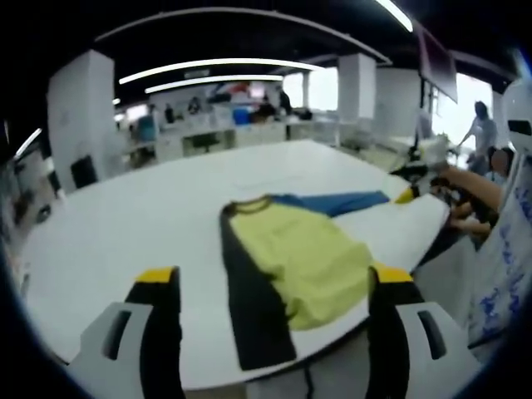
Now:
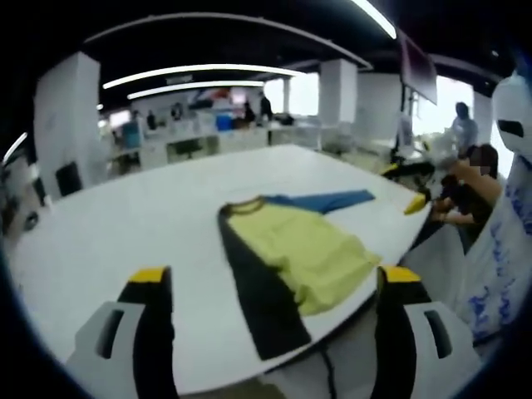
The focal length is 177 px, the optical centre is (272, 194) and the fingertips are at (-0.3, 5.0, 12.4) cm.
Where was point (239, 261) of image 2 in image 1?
[235, 265]
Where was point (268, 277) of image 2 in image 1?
[262, 285]
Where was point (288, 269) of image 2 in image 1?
[283, 278]
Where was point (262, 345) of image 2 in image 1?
[244, 356]
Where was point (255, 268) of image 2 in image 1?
[250, 274]
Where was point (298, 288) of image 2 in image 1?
[290, 299]
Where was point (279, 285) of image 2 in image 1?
[272, 295]
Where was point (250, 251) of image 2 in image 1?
[247, 255]
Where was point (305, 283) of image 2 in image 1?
[298, 296]
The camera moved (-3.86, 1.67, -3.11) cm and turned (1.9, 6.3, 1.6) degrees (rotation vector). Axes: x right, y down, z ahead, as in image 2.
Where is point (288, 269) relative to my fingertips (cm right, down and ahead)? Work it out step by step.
Match in image 1: (283, 278)
Lens distortion: small
With the camera's turn undone = (283, 278) rotated by (-1.9, -6.3, -1.6) degrees = (266, 285)
Parallax in x = 266 − 288 = -22 px
Pixels from centre = 266 − 272 = -6 px
Depth = (focal length × move right − pixels from centre × move ahead) / parallax = (177 × (-3.86) − (-6) × (-3.11)) / (-22) = (-683.22 − 18.66) / (-22) = -701.88 / (-22) = 31.9 cm
Right of the camera ≈ 3.2 cm
Down from the camera ≈ 14.6 cm
Offset = (right, down, depth) − fingertips = (3.2, 14.6, 31.9) − (-0.3, 5.0, 12.4) = (3.5, 9.6, 19.5) cm
Between the fingers? no
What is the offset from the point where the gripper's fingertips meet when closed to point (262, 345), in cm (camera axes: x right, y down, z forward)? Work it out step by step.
Match in image 1: (244, 356)
Lens distortion: too large to triangulate
Depth by eye ≈ 20.1 cm
Right of the camera ≈ -1.6 cm
Down from the camera ≈ 23.8 cm
Offset = (right, down, depth) − fingertips = (-1.6, 23.8, 20.1) − (-0.3, 5.0, 12.4) = (-1.3, 18.8, 7.7) cm
Between the fingers? no
